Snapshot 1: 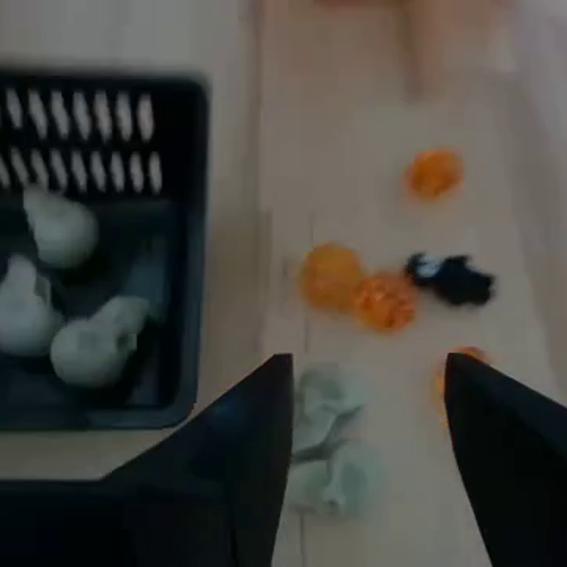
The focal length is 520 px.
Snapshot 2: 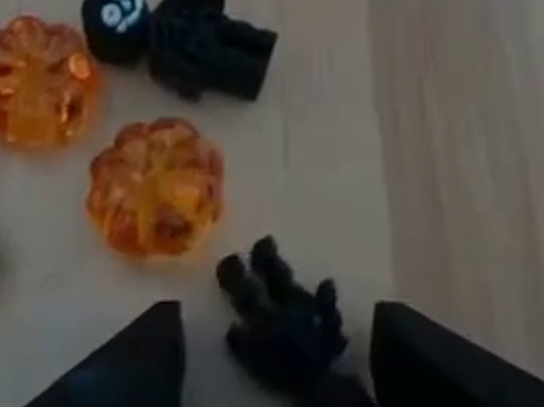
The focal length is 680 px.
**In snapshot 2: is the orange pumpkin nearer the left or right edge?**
Left

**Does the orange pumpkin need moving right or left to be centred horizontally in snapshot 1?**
Left

